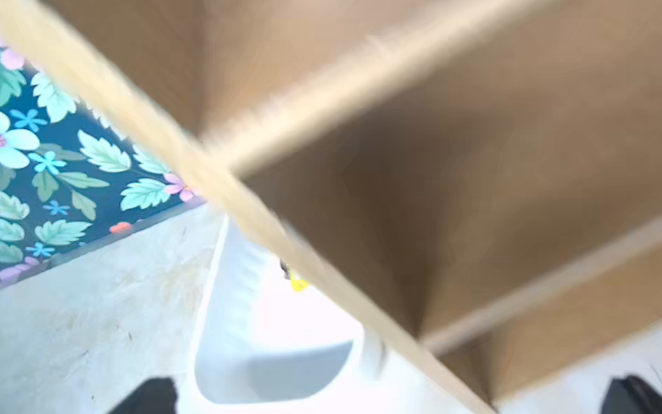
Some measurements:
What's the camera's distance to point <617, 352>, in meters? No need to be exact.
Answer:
0.33m
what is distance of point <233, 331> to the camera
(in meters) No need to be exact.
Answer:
0.51m
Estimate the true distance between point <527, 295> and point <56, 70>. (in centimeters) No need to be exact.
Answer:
19cm
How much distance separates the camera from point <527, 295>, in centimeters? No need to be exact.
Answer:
21cm
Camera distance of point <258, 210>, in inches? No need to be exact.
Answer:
5in
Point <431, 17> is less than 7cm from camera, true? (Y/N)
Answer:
N
